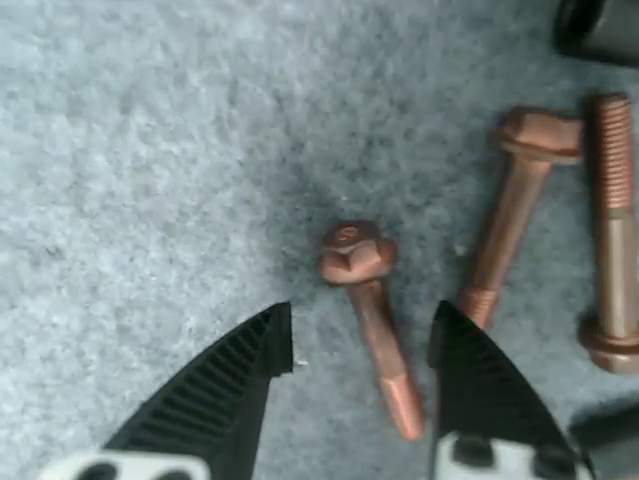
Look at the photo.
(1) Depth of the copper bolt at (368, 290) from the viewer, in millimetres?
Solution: Approx. 115 millimeters
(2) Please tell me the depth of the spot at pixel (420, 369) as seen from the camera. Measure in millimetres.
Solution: Approx. 141 millimeters
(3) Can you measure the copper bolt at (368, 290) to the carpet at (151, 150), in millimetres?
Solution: Approx. 65 millimeters
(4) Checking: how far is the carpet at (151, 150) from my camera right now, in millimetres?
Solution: Approx. 113 millimeters
